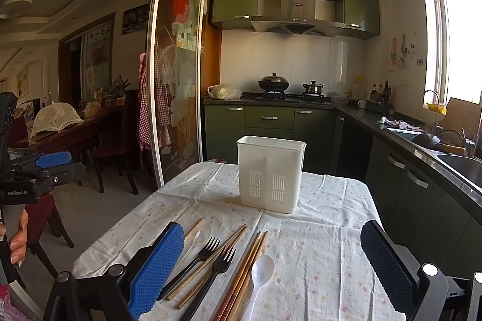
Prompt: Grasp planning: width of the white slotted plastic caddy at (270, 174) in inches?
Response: 5.6 inches.

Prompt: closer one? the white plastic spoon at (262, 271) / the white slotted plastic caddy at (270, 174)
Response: The white plastic spoon.

